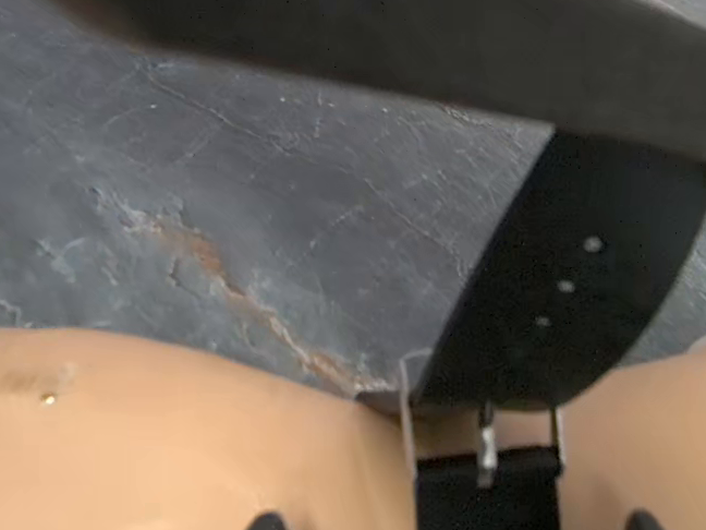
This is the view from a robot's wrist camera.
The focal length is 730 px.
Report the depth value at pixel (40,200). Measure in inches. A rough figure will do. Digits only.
8
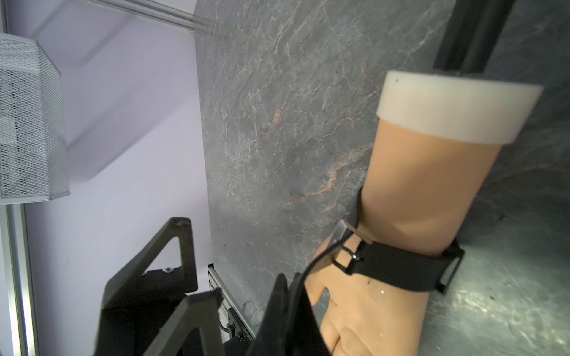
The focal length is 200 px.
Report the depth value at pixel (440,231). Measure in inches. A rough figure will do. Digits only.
4
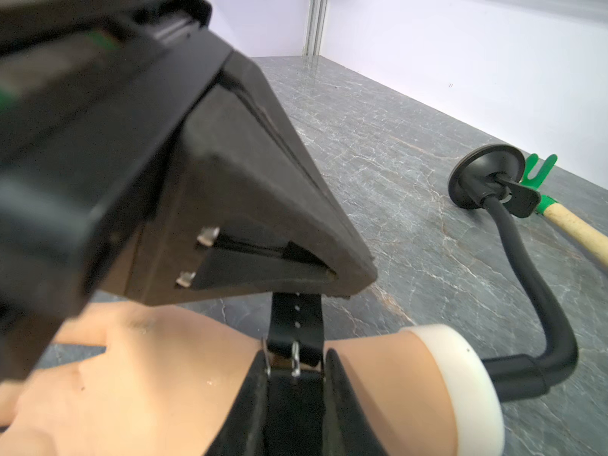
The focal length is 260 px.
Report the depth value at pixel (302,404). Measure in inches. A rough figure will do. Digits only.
3
